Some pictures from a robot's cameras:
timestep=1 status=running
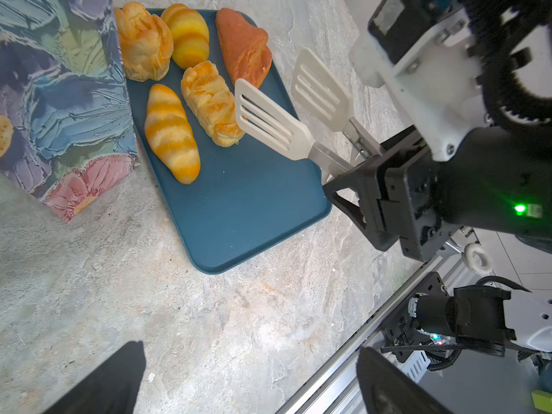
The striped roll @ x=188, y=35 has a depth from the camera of 330 mm.
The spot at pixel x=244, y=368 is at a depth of 298 mm.
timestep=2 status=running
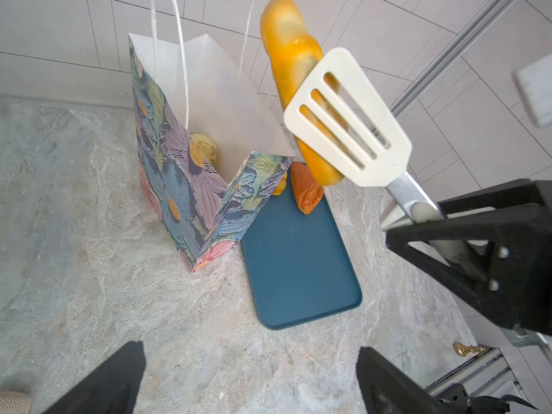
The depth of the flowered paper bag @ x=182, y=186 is 290 mm.
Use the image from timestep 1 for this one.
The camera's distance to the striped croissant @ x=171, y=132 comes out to 288 mm.
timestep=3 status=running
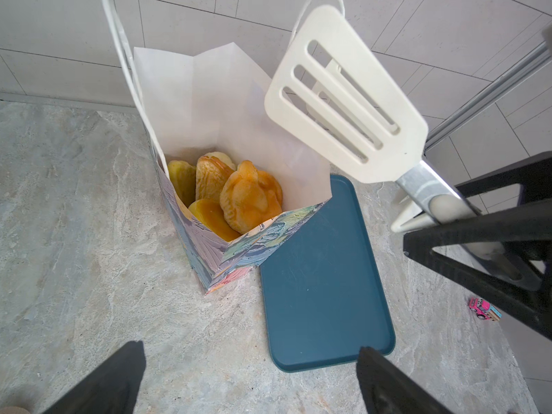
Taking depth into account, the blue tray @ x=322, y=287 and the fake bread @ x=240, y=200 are 293 mm apart.
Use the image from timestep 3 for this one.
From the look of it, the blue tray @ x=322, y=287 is 477 mm from the camera.
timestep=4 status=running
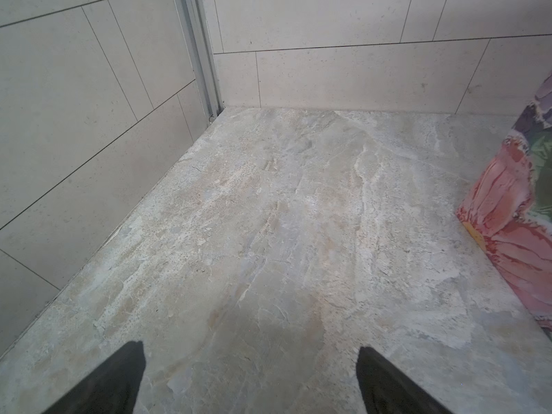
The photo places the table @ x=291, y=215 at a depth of 240 mm.
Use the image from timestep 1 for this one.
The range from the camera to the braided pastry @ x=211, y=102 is 322 mm.
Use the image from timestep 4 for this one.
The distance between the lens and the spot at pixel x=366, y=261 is 199 mm.
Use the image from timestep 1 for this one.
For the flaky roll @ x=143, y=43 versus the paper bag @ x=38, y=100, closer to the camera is the paper bag.
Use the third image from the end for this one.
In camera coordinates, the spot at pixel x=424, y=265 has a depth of 171 mm.
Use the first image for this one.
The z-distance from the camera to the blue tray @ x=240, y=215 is 345 mm.
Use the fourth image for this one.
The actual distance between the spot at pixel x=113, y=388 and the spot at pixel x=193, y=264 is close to 148 mm.
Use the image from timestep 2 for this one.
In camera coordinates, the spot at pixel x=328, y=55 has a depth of 144 mm.
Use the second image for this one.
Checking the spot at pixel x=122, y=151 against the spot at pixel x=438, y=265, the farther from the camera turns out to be the spot at pixel x=122, y=151.
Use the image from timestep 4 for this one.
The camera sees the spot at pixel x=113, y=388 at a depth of 61 mm.
